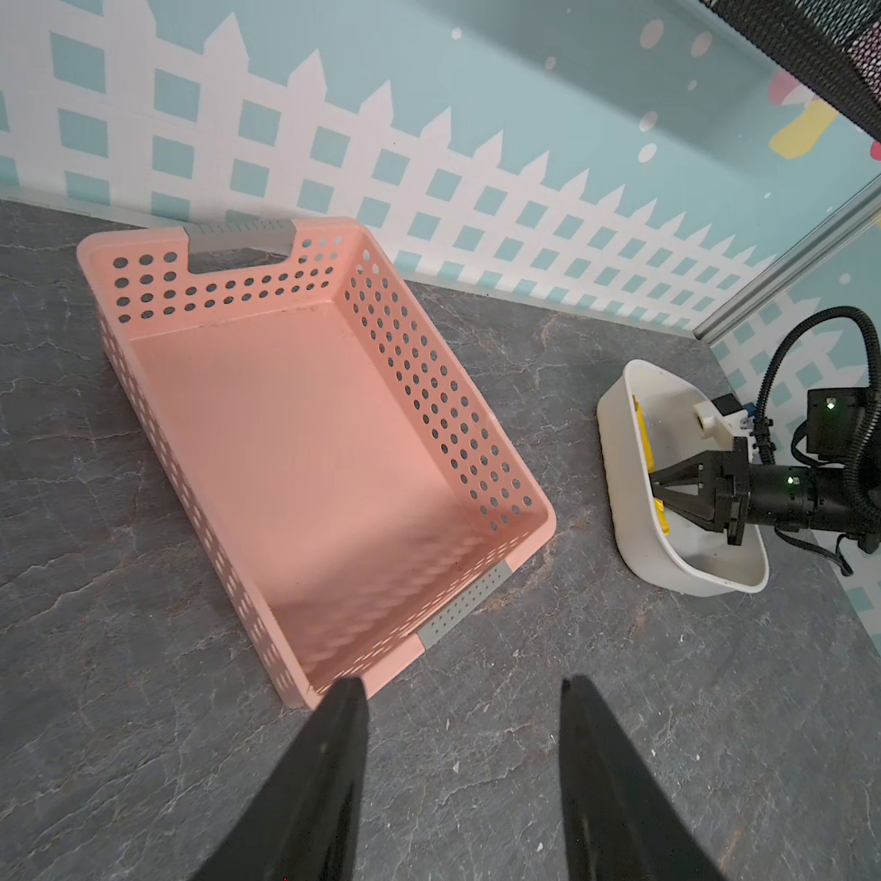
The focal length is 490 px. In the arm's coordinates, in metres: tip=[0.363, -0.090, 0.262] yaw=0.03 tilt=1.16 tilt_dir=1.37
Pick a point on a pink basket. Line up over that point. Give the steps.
Pink basket: pixel (296, 457)
Where the gripper would land: (243, 781)
Offset right in the image ≈ -0.008 m (measured in the arm's xy plane; from this camera angle, the point appears right of the landing spot)
Offset up in the image ≈ 0.193 m
Image right, in the arm's axes = (cos(yaw), sin(yaw)) = (cos(0.03), sin(0.03)) = (1.000, 0.030)
Image up, in the arm's axes = (-sin(yaw), cos(yaw)) = (-0.030, 1.000)
Move = offset right × image right + offset up × image up = -0.008 × (1.000, 0.030) + 0.193 × (-0.030, 1.000) = (-0.014, 0.193) m
New position = tip + move = (0.363, -0.090) + (-0.014, 0.193) = (0.349, 0.103) m
Distance to move = √((-0.014)² + 0.193²) = 0.194 m
Already lined up (within 0.02 m)? 0.194 ≥ 0.02, so no
